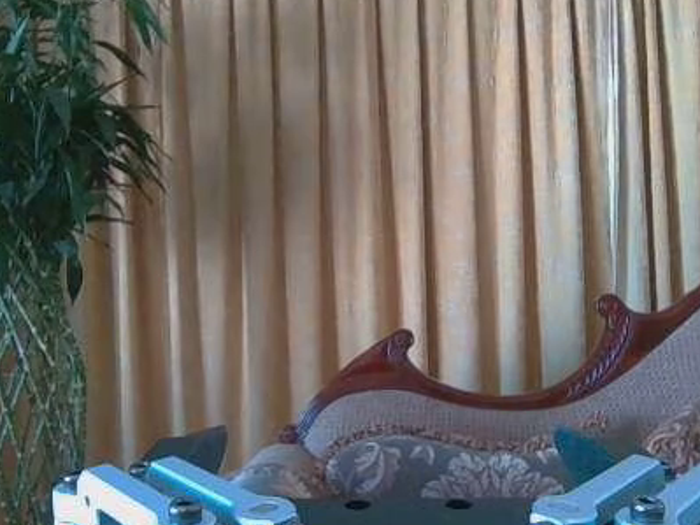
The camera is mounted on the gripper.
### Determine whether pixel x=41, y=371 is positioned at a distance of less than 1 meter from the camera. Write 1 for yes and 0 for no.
0

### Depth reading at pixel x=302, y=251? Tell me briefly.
Around 2.48 meters.

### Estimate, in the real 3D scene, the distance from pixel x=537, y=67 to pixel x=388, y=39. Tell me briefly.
Around 0.53 meters.

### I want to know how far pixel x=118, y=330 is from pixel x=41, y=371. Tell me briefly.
Estimated: 0.70 meters.

